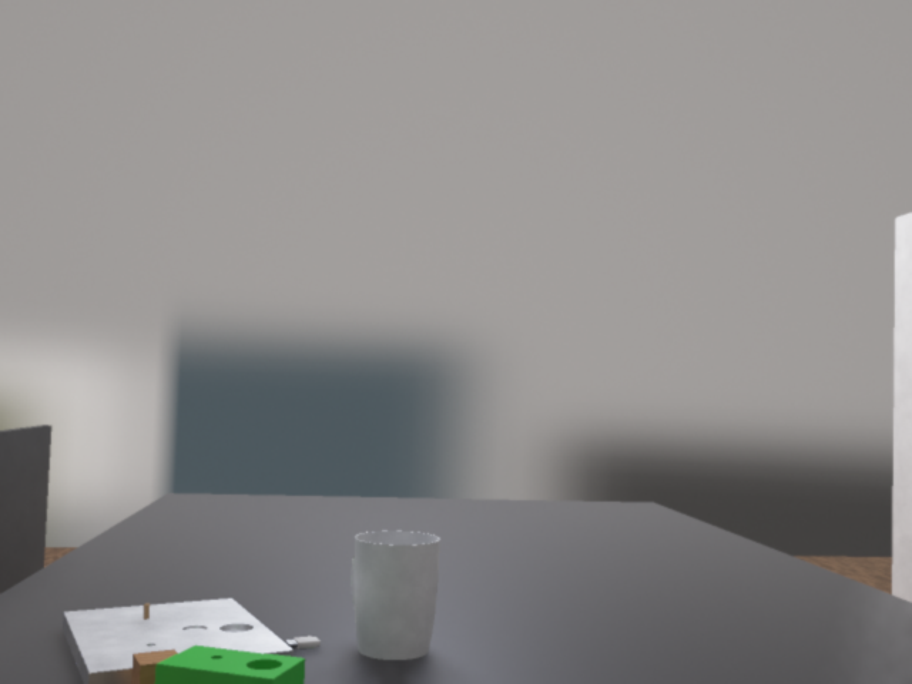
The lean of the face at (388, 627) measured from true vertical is 6 degrees.
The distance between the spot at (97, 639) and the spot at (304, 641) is 19.5 centimeters.
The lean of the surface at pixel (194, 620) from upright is 88 degrees.
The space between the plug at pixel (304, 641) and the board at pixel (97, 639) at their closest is 1.6 centimeters.
